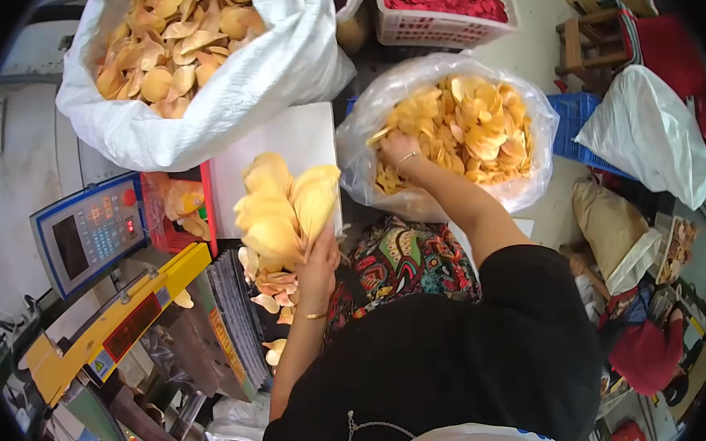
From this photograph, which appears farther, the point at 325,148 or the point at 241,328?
the point at 241,328

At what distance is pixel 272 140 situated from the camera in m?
0.482

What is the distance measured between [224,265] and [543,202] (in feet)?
5.766

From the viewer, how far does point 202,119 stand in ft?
0.539

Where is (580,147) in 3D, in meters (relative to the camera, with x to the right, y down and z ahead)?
(0.970, -0.326, 0.712)

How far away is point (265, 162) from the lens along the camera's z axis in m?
0.338

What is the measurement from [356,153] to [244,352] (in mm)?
608

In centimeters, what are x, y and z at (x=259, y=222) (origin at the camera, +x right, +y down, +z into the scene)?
(-10.8, 0.1, 27.9)

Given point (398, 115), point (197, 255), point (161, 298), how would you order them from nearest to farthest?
point (161, 298) < point (197, 255) < point (398, 115)

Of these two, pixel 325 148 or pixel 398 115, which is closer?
pixel 325 148

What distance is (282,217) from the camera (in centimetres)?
30.3

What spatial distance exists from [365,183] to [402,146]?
11.6cm

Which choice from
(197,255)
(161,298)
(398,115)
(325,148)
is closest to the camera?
(161,298)

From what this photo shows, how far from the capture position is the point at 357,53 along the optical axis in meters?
0.891

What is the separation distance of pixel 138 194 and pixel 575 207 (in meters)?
2.019

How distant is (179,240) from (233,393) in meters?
0.504

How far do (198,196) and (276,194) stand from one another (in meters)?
0.302

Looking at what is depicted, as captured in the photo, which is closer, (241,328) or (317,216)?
(317,216)

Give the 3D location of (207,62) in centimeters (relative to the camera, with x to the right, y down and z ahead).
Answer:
(-22.2, -24.5, 28.3)

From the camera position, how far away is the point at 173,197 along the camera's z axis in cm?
48.5

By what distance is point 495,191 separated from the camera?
53.9 centimetres

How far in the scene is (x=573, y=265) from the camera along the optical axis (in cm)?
104.7

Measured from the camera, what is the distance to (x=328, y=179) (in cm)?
34.6
